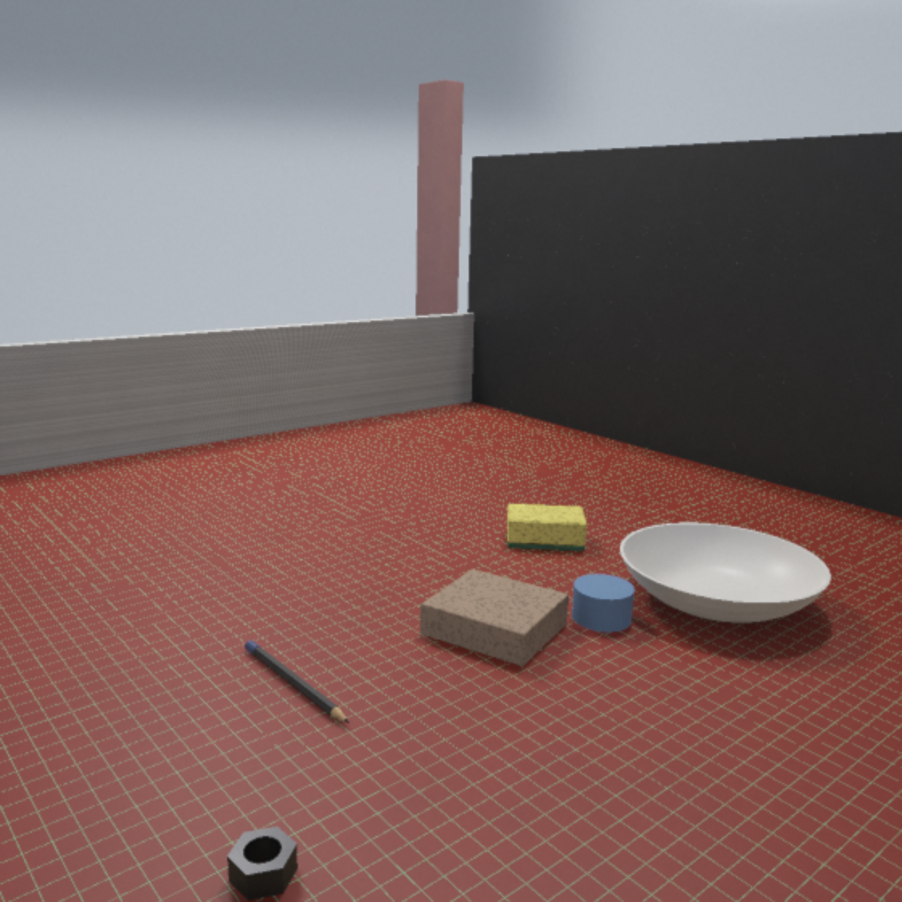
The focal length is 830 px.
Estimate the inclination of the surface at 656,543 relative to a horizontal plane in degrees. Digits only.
52

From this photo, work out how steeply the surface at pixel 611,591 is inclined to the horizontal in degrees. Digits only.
1

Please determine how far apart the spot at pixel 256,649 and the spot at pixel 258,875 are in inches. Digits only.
9.9

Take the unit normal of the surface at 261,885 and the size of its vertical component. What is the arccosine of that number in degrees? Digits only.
90

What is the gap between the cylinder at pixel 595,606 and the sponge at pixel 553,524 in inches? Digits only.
5.1

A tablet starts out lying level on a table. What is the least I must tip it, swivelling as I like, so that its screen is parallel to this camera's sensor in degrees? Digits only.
74

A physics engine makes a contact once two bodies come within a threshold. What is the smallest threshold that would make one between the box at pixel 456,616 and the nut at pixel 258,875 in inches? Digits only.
10.2

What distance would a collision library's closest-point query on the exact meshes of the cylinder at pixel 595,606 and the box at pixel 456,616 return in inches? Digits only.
0.4

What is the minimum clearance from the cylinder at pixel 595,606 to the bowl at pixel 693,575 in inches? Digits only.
0.4

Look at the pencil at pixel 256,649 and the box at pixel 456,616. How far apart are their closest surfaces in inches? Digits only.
4.8

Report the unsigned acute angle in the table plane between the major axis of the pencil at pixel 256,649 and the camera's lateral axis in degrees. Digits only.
48

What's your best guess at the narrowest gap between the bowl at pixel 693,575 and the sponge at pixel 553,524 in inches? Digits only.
2.6

